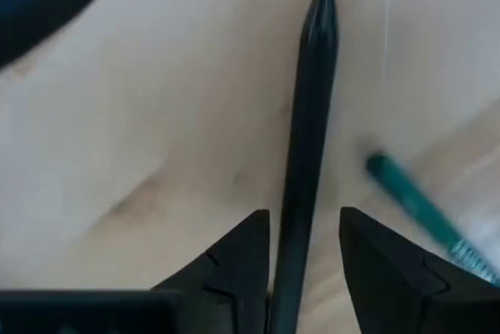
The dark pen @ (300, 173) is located 0.7 inches from the end effector's fingertips.
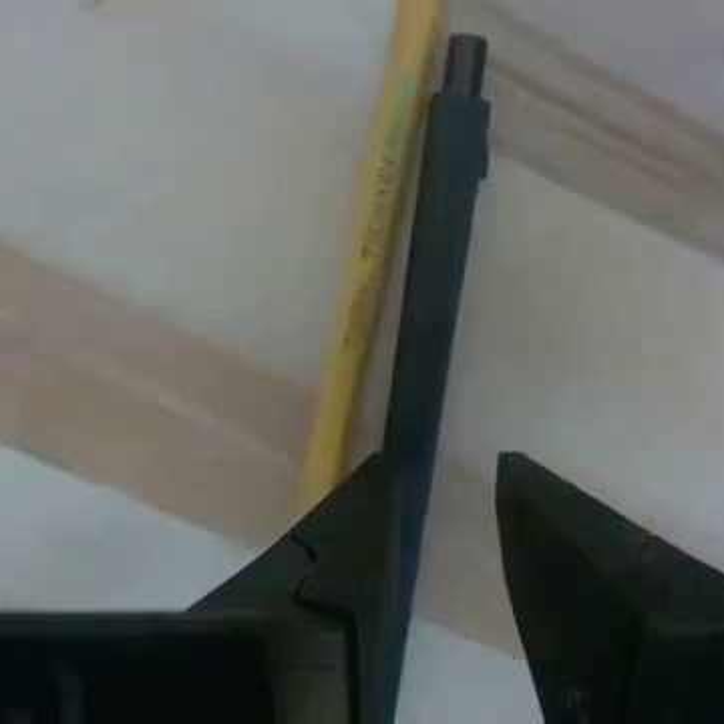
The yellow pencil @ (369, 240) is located 1.8 inches from the end effector's fingertips.
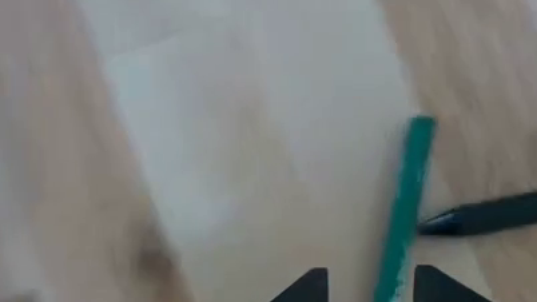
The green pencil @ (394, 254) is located 1.0 inches from the end effector's fingertips.
